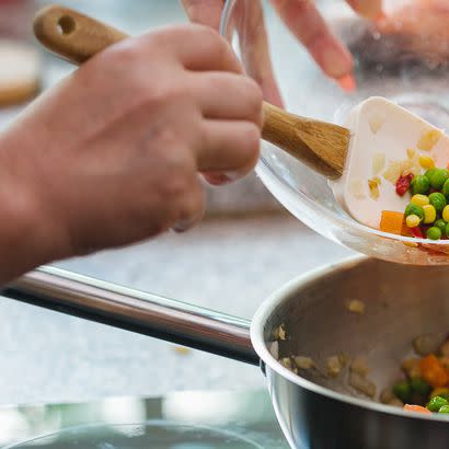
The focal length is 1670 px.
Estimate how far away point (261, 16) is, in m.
0.836
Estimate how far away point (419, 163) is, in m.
0.810
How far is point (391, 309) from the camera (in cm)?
88.0
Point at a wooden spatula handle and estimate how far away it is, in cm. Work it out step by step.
Location: (276, 123)
Endpoints: (35, 18), (344, 158)
Apparent span = √((344 - 35)² + (158 - 18)²) = 339 px
Physical span ≈ 14.9 cm
Depth = focal length × physical span / apparent span = 1670 × 14.9 / 339 = 73.4 cm
